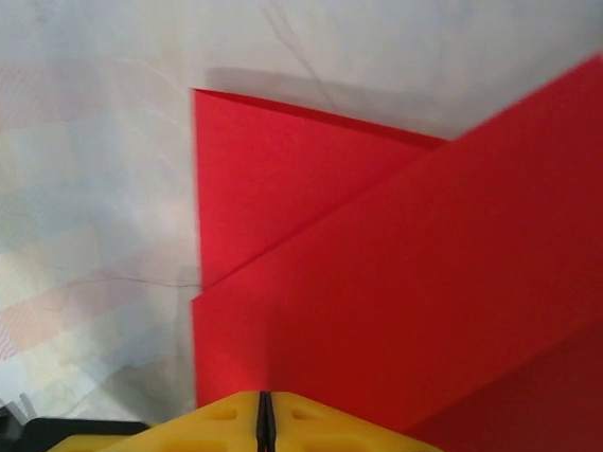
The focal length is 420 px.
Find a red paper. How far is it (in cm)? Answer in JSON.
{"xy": [460, 269], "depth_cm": 6.0}
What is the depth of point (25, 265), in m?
0.215
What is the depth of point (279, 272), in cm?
8.4
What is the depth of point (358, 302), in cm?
7.3
